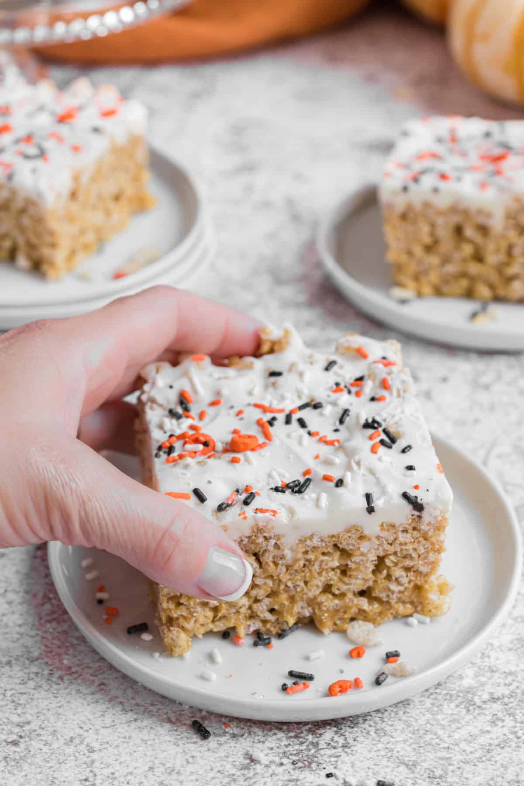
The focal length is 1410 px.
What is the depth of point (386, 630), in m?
0.348
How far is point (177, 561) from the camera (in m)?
0.317
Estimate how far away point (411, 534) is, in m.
0.336
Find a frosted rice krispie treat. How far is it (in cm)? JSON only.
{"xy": [301, 483], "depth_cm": 33.7}
